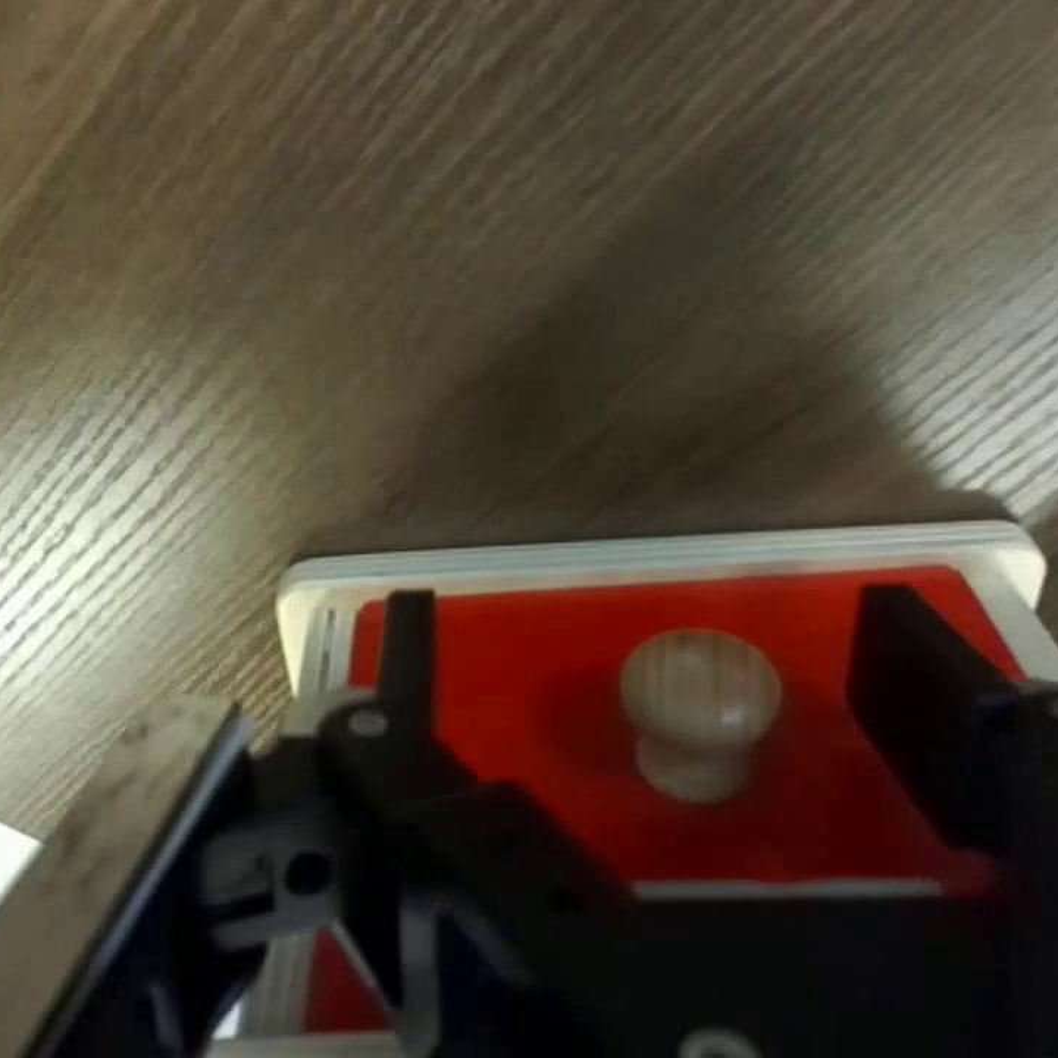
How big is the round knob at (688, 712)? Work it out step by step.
Actual span ~ 2.8 cm
Edges: (654, 787), (725, 635)
Span in the image = sqrt((725 - 654)**2 + (787 - 635)**2) = 168 px
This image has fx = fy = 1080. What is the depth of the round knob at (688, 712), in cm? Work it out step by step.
Depth = focal length * actual span / span in the image = 1080 * 2.8 / 168 = 18.0 cm
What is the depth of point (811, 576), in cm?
20.9
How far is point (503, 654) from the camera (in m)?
0.199
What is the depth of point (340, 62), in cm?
16.7
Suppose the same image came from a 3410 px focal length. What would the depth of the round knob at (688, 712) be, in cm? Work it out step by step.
Depth = focal length * actual span / span in the image = 3410 * 2.8 / 168 = 56.8 cm
